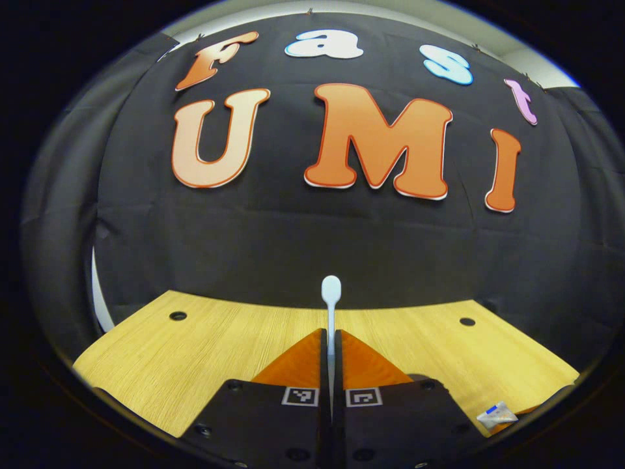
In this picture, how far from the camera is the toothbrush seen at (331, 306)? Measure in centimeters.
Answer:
15 cm
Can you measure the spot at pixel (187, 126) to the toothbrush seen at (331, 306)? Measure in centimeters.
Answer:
69 cm
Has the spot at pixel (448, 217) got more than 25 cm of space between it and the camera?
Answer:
Yes
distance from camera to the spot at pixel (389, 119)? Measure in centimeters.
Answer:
44 cm
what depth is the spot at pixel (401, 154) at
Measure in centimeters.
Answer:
46 cm
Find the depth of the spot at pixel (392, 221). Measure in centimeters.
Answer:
51 cm
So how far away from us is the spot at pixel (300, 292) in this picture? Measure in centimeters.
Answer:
59 cm
